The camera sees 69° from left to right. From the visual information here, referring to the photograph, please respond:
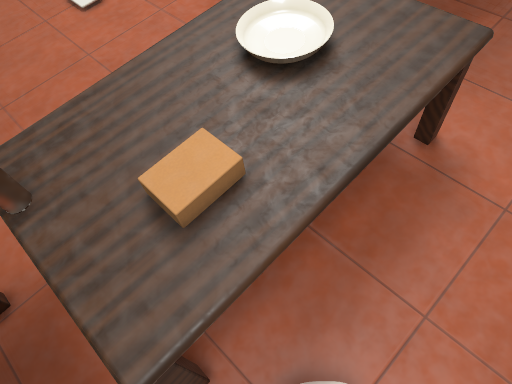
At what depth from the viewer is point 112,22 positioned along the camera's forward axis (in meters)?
1.927

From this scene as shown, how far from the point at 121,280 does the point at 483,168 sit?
46.50 inches

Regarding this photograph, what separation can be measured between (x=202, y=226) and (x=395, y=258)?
2.147ft

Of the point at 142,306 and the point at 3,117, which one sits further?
the point at 3,117

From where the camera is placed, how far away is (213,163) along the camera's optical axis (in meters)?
0.760

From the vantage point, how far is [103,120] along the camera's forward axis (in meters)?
0.943

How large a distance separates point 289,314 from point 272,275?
0.125 metres

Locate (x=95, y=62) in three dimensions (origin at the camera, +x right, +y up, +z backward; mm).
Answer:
(-760, 613, -1765)

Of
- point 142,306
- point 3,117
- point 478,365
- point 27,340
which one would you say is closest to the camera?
point 142,306

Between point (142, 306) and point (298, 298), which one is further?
point (298, 298)

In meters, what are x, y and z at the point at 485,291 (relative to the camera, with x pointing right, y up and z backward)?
(0.642, -0.278, -1.044)

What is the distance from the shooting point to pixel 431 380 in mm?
944

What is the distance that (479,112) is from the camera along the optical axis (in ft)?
4.523

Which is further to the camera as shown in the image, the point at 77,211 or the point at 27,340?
the point at 27,340

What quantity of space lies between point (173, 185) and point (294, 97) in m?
0.383

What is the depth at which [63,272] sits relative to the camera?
731 millimetres

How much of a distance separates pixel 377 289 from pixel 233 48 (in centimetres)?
79.8

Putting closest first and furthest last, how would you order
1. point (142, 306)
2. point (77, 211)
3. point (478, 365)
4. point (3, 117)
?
point (142, 306)
point (77, 211)
point (478, 365)
point (3, 117)

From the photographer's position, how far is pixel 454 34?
3.216 feet

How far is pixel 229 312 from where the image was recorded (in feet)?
3.558

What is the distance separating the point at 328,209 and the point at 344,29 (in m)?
0.545

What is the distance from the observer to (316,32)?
101.8cm

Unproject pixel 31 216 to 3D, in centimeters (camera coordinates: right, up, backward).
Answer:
(-48.7, -5.3, -80.9)
